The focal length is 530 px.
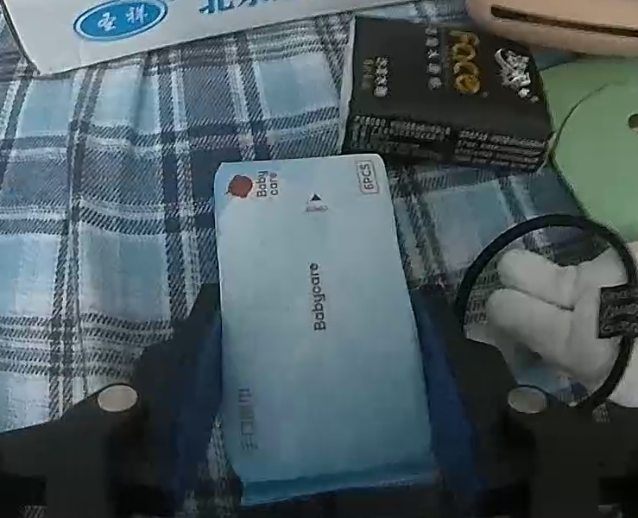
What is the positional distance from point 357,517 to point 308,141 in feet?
0.360

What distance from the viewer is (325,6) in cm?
17.7

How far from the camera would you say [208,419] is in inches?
3.67

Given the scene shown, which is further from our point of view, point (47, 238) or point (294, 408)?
point (47, 238)

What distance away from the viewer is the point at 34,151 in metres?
0.152

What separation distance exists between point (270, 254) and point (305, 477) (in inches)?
1.91

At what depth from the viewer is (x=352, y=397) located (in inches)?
4.07

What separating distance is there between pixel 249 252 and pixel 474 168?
83mm

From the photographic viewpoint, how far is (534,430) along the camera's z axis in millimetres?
71

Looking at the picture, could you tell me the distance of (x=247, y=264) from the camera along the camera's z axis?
116 millimetres

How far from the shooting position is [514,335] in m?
0.130

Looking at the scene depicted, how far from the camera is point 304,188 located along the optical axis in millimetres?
123

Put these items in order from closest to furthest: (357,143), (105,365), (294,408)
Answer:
1. (294,408)
2. (105,365)
3. (357,143)

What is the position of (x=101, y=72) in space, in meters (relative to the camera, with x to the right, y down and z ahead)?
(-0.075, -0.061, 0.162)

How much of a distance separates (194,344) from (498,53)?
0.423 feet

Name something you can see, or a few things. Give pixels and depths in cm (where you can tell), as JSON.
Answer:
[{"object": "black box", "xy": [448, 97], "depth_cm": 14.5}, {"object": "beige case", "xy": [573, 20], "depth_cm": 13.3}, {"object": "light blue Babycare wipes pack", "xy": [319, 322], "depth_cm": 11.0}, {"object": "white cardboard tray", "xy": [236, 3], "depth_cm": 16.1}, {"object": "white plush hair tie", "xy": [573, 313]}]

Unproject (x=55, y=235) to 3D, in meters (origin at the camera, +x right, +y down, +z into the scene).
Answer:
(-0.076, -0.004, 0.141)

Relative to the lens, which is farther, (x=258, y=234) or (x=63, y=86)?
(x=63, y=86)
